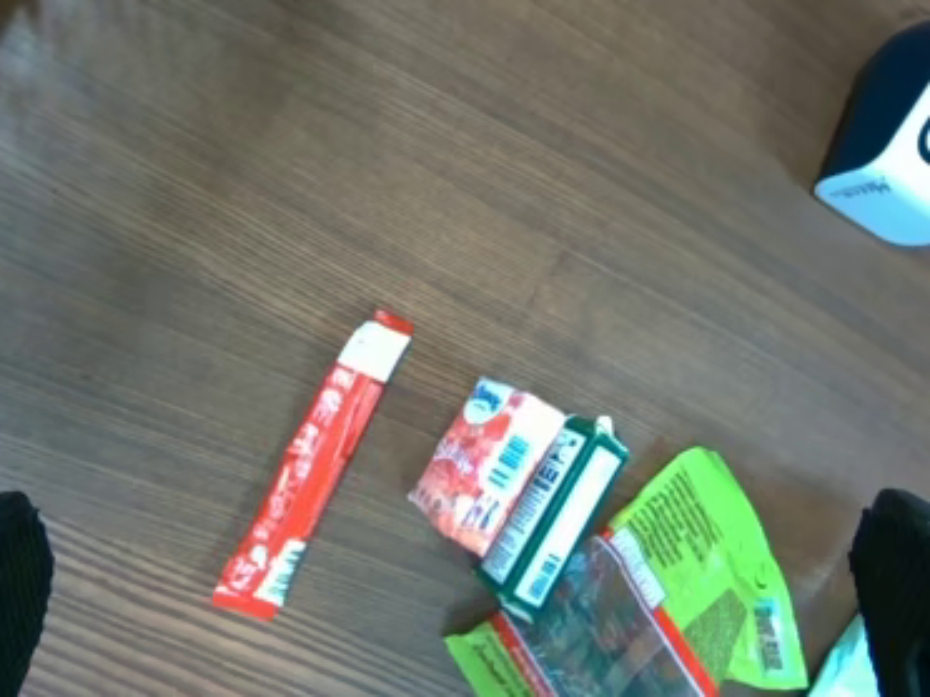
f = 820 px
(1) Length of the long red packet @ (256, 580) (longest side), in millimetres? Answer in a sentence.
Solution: It comes to about 152 mm.
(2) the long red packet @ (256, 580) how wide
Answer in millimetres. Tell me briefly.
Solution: Probably around 29 mm.
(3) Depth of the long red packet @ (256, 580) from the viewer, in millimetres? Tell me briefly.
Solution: Close to 373 mm.
